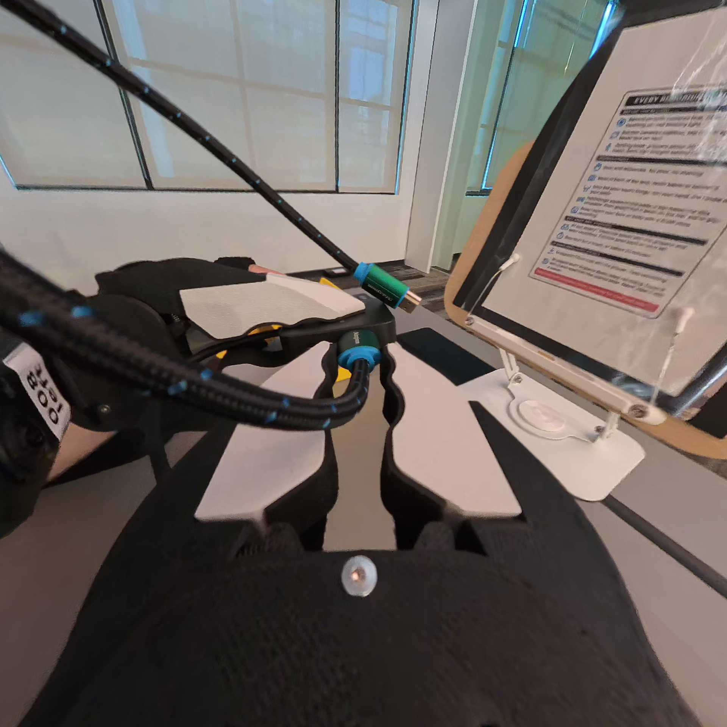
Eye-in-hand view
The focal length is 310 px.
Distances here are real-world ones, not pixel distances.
What distance is there between point (375, 255) and point (595, 393)? -> 3444 mm
Compute the depth of point (206, 556) in camera coordinates. -> 56 mm
What's the camera depth reading for point (595, 393)? -> 286 mm
Estimate how far from the lens point (398, 365) is. -> 111 mm
Could you tell me how far apart point (398, 365) and point (614, 138) really are? -> 369 mm
